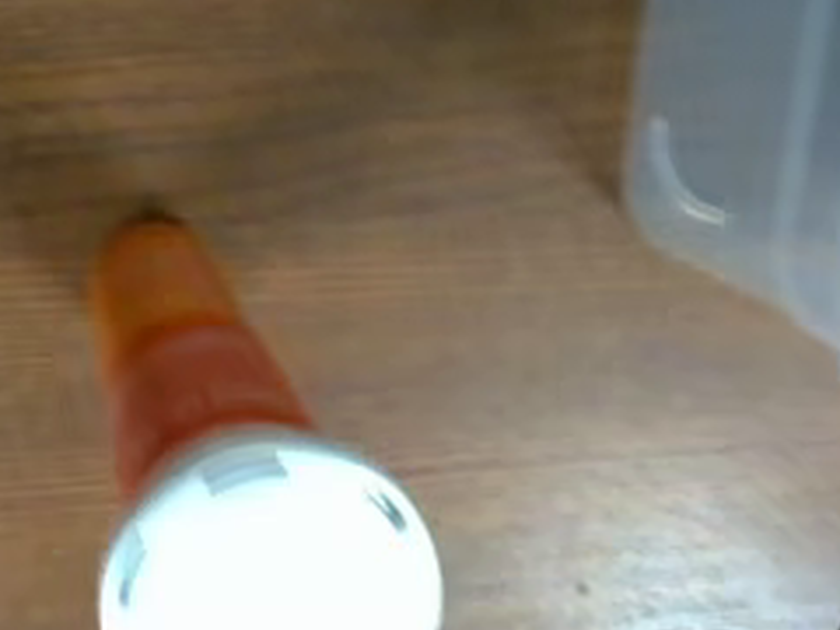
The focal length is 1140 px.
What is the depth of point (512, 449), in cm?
26.8
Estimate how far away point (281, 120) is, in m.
0.244
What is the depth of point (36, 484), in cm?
24.9
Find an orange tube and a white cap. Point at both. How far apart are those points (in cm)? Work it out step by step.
Orange tube: pixel (194, 376), depth ~ 14.2 cm
White cap: pixel (271, 565), depth ~ 11.0 cm
Offset across the image ~ 1.9 cm
Depth offset = 14.2 - 11.0 = 3.2 cm
Distance = sqrt(offset across the image**2 + depth offset**2) = sqrt(1.9**2 + 3.2**2) = 3.7 cm
